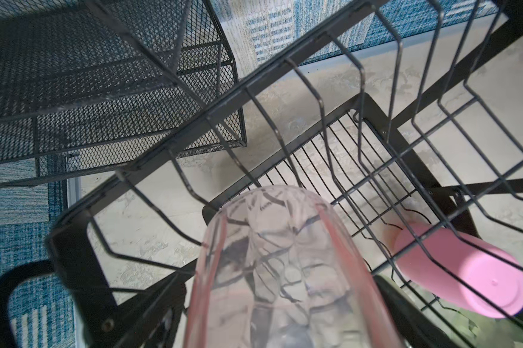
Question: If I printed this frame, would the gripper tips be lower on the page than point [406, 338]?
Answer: No.

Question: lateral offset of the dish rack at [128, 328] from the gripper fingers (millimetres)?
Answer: 46mm left.

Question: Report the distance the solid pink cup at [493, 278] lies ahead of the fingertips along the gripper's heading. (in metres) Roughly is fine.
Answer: 0.06m.

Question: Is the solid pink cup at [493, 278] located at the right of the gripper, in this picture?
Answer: Yes.

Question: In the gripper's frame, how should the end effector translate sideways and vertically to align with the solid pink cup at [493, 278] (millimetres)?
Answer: 202mm right / 75mm down.

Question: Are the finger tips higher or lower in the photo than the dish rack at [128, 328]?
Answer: Higher.

